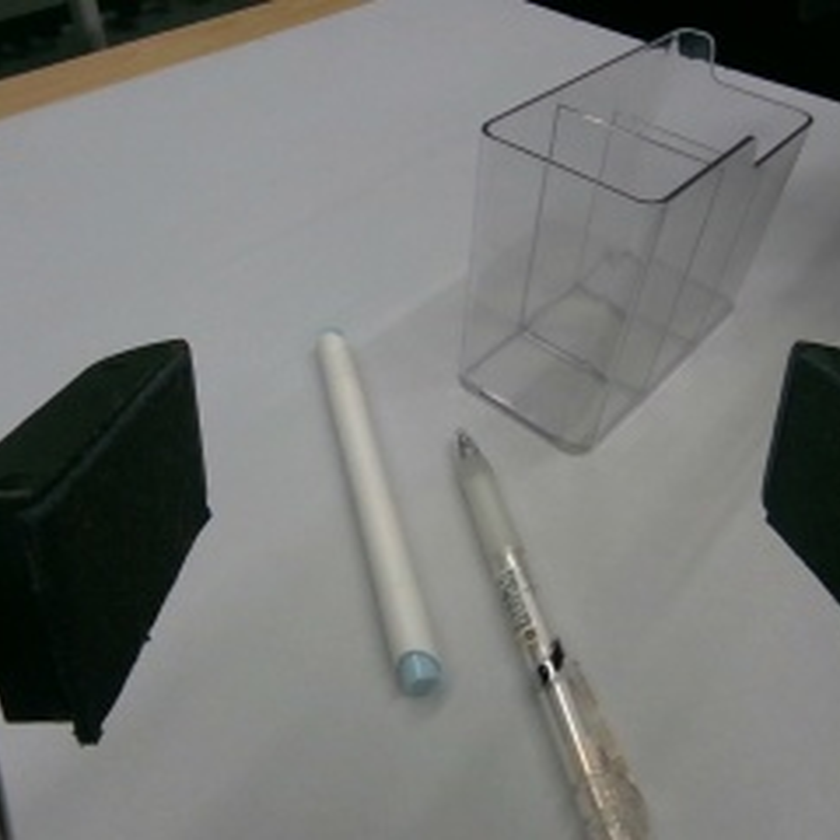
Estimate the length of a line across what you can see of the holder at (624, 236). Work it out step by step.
Actual span ≈ 15.5 cm
Edge pixels: (470, 390), (718, 77)
Apparent span = sqrt((718 - 470)^2 + (390 - 77)^2) = 399 px
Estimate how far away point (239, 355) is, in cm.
30.2
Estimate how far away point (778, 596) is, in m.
0.235
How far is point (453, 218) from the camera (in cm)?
37.7
